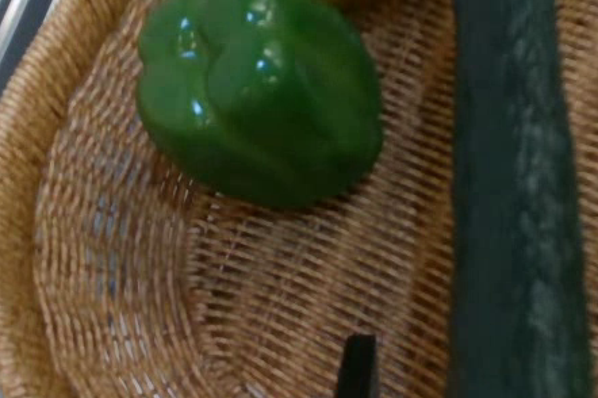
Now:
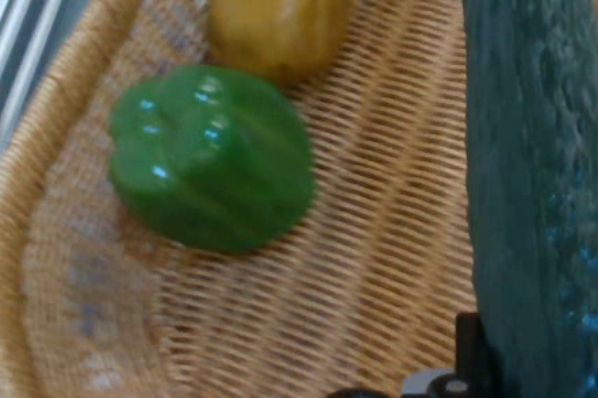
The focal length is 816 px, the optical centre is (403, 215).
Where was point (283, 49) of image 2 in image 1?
out of view
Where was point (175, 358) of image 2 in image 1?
[211, 328]
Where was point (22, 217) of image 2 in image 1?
[36, 151]
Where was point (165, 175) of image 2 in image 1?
[202, 110]
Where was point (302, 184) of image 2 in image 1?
[367, 134]
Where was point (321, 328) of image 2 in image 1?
[381, 307]
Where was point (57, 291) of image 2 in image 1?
[76, 243]
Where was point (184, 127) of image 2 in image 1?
[229, 55]
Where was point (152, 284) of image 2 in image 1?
[188, 239]
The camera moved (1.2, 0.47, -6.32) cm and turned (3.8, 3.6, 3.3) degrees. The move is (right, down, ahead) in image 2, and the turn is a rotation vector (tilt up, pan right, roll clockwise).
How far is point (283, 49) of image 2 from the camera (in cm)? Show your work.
Match in image 1: out of view, so can't triangulate
Estimated depth: about 37.9 cm
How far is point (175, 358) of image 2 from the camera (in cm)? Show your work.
Match in image 1: (211, 328)
Lens distortion: small
Corrected for the turn = (211, 328) rotated by (-3.8, -3.6, -3.3) degrees = (162, 399)
Parallax in y = 399 - 358 = 41 px
Pixels from centre = 399 - 215 = 184 px
Depth = (focal length * move down - pixels from centre * move ahead) / parallax = (816 * 0.47 - 184 * (-6.32)) / 41 = (383.52 - (-1162.88)) / 41 = 1546.4 / 41 = 37.7 cm
